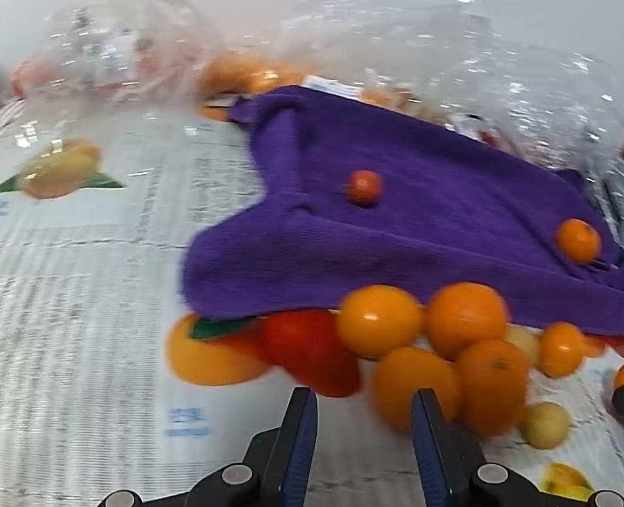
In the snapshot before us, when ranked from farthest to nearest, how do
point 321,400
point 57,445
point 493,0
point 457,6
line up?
point 493,0 > point 457,6 > point 321,400 > point 57,445

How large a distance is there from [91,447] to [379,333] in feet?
0.391

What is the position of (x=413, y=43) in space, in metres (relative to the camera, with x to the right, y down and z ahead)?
(0.111, -0.255, 0.414)

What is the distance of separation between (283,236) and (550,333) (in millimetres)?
152

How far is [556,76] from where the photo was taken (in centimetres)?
37.1

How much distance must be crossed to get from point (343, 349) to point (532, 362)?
9.9 centimetres

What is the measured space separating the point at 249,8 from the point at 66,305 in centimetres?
38.5

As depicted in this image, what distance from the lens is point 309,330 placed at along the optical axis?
0.561 ft

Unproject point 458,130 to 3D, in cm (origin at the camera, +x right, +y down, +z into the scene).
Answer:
(15.5, -13.8, 39.4)

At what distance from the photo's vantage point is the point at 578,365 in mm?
178

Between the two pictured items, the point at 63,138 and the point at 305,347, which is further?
the point at 63,138

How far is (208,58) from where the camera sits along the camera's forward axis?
0.322m

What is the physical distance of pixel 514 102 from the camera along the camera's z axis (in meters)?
0.431

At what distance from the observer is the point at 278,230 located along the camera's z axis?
0.163m

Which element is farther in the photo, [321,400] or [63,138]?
[63,138]

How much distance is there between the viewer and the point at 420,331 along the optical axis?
0.544 ft

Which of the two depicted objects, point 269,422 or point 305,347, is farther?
point 305,347

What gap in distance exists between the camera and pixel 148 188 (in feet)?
0.729

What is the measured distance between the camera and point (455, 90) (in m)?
0.419

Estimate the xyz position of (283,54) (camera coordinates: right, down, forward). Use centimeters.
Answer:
(-3.5, -21.0, 37.8)

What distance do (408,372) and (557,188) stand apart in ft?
1.195

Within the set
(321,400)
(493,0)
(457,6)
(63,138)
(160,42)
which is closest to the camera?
(321,400)

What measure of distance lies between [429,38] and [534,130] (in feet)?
0.575
